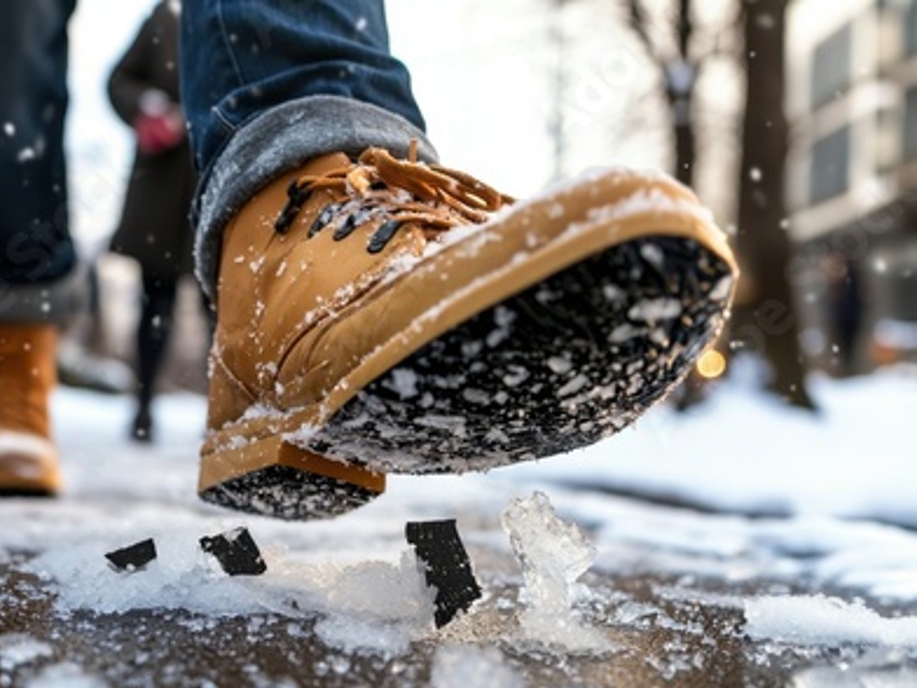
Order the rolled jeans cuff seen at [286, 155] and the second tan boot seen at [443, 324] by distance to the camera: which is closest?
The second tan boot, by the look of it.

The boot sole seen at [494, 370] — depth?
It's 78 centimetres away.

